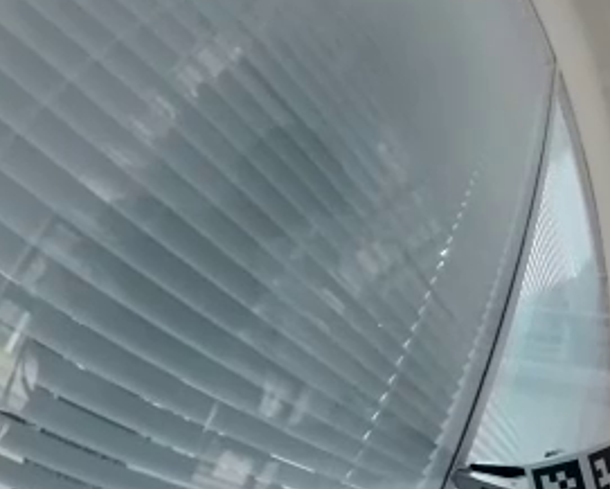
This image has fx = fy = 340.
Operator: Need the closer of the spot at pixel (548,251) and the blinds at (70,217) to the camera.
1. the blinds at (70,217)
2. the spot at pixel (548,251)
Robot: 1. the blinds at (70,217)
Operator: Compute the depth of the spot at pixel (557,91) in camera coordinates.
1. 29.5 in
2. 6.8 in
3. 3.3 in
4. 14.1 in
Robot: 1. 29.5 in
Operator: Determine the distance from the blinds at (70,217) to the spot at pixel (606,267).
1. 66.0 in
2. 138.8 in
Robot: 1. 66.0 in
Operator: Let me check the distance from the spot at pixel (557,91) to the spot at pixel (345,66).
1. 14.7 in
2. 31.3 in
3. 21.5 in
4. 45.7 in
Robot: 2. 31.3 in
